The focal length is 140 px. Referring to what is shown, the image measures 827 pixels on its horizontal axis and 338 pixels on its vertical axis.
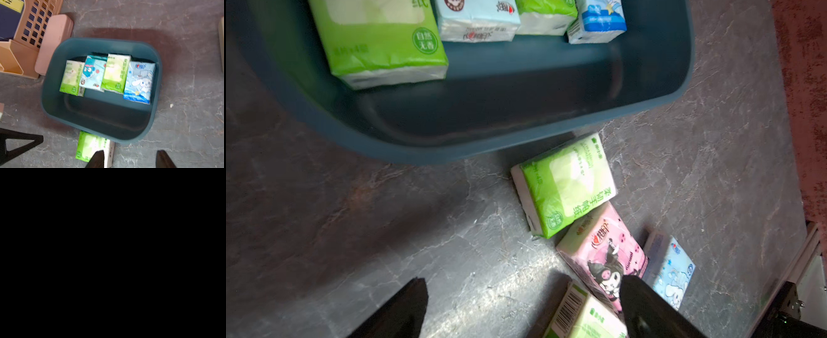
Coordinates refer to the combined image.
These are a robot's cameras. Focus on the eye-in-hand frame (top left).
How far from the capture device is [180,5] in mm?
288

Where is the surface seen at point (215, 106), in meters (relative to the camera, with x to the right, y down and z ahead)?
(0.184, 0.037, 0.222)

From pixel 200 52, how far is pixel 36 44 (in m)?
0.409

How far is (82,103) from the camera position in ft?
1.093

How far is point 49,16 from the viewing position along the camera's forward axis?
0.423 m

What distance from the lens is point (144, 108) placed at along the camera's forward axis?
0.269 meters

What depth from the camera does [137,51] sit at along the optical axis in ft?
0.852

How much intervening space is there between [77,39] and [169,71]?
8.16 inches

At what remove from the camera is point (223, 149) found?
0.205 metres

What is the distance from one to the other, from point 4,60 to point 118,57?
0.333m

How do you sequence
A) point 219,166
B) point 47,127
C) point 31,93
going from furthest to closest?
1. point 31,93
2. point 47,127
3. point 219,166

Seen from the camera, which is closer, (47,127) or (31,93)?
(47,127)

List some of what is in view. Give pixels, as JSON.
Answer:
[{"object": "slim pink case", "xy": [53, 43]}]

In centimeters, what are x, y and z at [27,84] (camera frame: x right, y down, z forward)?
(-24.4, 0.0, 43.4)

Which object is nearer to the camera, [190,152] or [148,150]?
[190,152]

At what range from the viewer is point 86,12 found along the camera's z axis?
40.2 centimetres

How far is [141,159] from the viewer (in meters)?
0.257

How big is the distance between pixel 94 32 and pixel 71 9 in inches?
4.93
